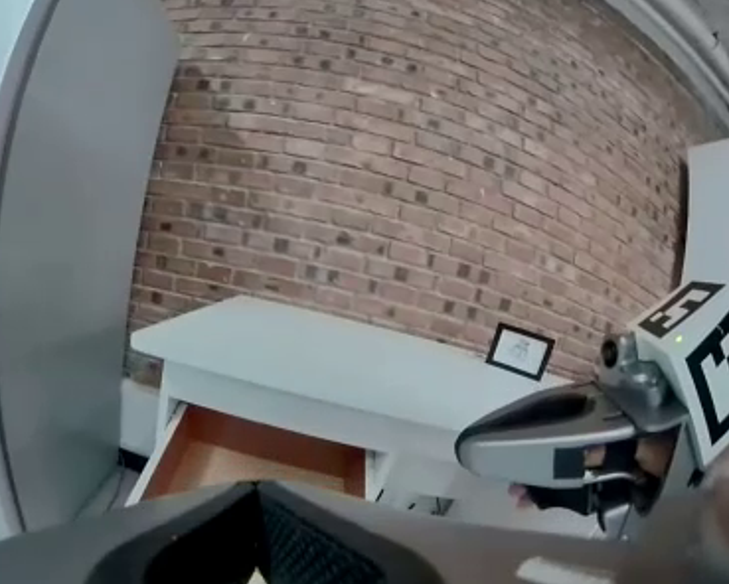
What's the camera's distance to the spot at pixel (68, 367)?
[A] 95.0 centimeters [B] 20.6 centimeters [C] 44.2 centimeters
C
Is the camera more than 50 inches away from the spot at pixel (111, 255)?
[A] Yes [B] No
B
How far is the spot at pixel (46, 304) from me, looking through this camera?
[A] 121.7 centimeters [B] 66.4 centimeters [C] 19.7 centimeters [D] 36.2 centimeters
D
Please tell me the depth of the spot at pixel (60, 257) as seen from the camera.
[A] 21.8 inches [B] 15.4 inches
B
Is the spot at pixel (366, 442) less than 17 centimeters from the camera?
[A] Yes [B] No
B
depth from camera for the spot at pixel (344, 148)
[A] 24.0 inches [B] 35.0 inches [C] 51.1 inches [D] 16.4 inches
B
